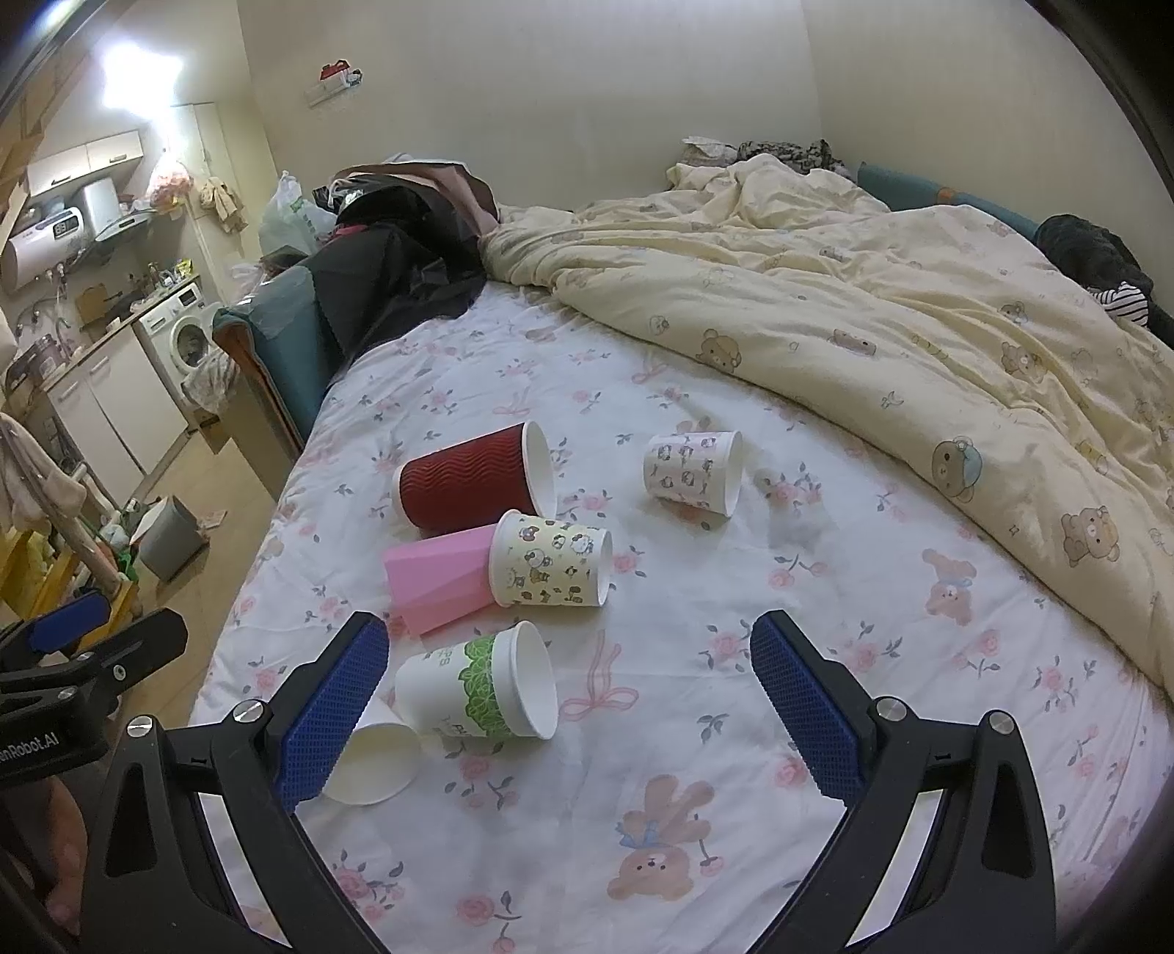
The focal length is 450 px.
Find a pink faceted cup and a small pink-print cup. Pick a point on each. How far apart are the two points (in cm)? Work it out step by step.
Pink faceted cup: pixel (441, 579), depth ≈ 29.1 cm
Small pink-print cup: pixel (693, 469), depth ≈ 33.6 cm
Offset in the image plane ≈ 19.5 cm
Depth offset = 33.6 − 29.1 = 4.5 cm
Total distance = √(offset in the image plane² + depth offset²) = √(19.5² + 4.5²) = 20.0 cm
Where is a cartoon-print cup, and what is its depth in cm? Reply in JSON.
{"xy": [551, 561], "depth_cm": 28.5}
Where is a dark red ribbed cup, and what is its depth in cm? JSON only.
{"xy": [469, 487], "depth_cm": 34.2}
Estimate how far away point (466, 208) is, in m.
1.049
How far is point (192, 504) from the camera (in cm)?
141.1
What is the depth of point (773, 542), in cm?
32.6
